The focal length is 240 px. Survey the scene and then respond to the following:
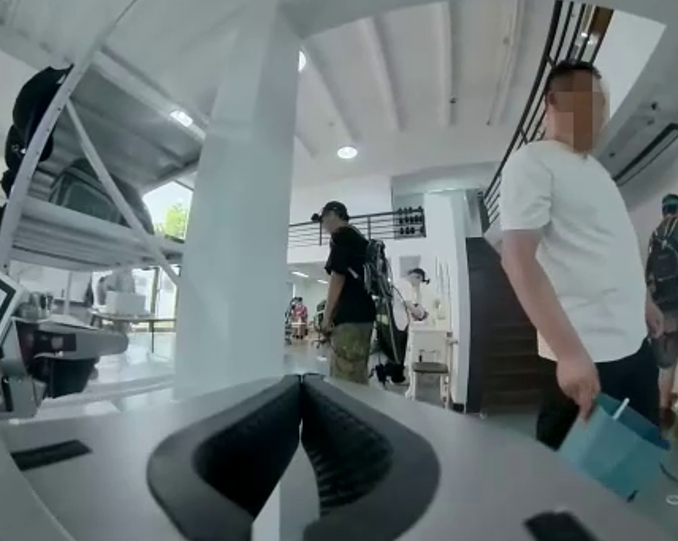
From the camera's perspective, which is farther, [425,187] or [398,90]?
[425,187]

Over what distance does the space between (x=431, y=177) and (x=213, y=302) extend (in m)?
7.39

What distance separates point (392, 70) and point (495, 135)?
353.8 centimetres

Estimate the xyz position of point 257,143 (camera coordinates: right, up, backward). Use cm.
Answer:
(-23.7, 38.1, -62.0)

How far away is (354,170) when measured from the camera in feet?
22.64

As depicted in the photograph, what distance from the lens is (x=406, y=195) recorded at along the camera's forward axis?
6812 mm

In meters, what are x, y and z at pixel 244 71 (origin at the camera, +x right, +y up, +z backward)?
(-0.323, 0.721, -0.648)

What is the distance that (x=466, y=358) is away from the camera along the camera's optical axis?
218.9cm

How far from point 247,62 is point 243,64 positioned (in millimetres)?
25

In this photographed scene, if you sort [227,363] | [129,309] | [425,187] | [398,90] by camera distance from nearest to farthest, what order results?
[227,363] < [129,309] < [398,90] < [425,187]

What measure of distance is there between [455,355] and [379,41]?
5.59 metres

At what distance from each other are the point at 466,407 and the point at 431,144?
656.5 cm

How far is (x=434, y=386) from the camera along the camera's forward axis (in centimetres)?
292.6

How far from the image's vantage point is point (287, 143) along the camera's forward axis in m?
0.79

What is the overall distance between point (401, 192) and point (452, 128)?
241.8 cm

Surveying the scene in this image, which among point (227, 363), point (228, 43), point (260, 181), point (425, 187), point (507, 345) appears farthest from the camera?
point (425, 187)

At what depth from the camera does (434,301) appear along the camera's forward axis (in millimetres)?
3765

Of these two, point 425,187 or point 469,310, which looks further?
point 425,187

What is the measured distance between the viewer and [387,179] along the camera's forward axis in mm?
6820

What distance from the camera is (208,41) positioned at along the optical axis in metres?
0.88

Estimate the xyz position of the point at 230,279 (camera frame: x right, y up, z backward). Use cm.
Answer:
(-26.3, -2.4, -54.1)

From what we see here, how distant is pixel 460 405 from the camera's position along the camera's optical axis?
214.1 centimetres

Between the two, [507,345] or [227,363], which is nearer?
[227,363]
